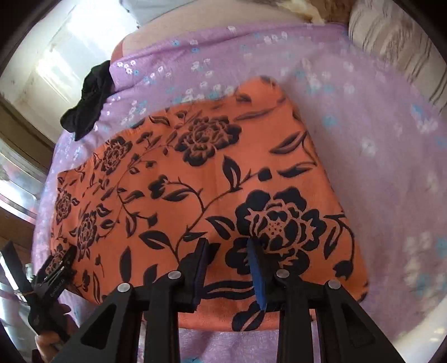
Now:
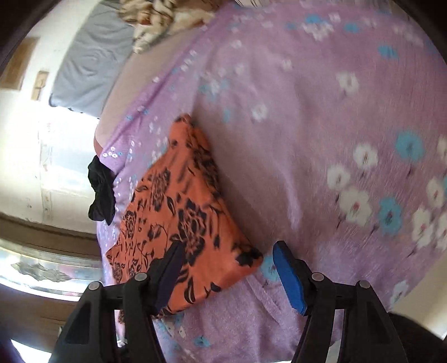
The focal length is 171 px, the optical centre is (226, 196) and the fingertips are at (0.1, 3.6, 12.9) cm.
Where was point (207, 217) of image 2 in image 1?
[327, 231]
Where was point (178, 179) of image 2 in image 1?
[273, 150]
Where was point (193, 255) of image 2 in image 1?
[288, 273]
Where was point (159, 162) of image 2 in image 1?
[206, 105]
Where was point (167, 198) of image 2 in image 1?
[226, 159]
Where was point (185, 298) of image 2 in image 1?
[232, 322]
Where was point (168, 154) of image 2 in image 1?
[228, 104]
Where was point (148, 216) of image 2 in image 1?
[161, 161]
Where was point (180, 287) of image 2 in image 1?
[225, 304]
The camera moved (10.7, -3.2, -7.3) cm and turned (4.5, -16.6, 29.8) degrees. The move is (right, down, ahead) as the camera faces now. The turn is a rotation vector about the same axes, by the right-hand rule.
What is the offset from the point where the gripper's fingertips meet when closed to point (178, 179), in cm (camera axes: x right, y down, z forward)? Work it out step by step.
In image 1: (273, 150)
Lens distortion: small
With the camera's turn undone = (273, 150) rotated by (-4.5, 16.6, -29.8) degrees = (298, 128)
Shift in x = 298 - 178 = 120 px
Pixels from centre = 298 - 226 = 72 px
Depth = (focal length * move right - pixels from centre * move ahead) / shift = (171 * 10.7 - 72 * (-7.3)) / 120 = (1829.7 - (-525.6)) / 120 = 2355.3 / 120 = 19.6 cm
Right of the camera ~ -5.7 cm
Down from the camera ~ -1.9 cm
From the fingertips = (right, down, depth) - fingertips = (-5.7, -1.9, 19.6) - (0.1, 3.6, 12.9) = (-5.8, -5.5, 6.7) cm
Is that point where the fingertips would close? no
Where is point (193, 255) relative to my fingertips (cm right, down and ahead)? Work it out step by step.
In image 1: (288, 273)
Lens distortion: large, but it has little effect on this depth
With the camera's turn undone = (288, 273) rotated by (-4.5, 16.6, -29.8) degrees = (399, 241)
Shift in x = 399 - 193 = 206 px
Pixels from centre = 399 - 226 = 173 px
Depth = (focal length * move right - pixels from centre * move ahead) / shift = (171 * 10.7 - 173 * (-7.3)) / 206 = (1829.7 - (-1262.9)) / 206 = 3092.6 / 206 = 15.0 cm
Right of the camera ~ -3.1 cm
Down from the camera ~ 5.5 cm
From the fingertips = (right, down, depth) - fingertips = (-3.1, 5.5, 15.0) - (0.1, 3.6, 12.9) = (-3.2, 1.9, 2.1) cm
Is that point where the fingertips would close? no
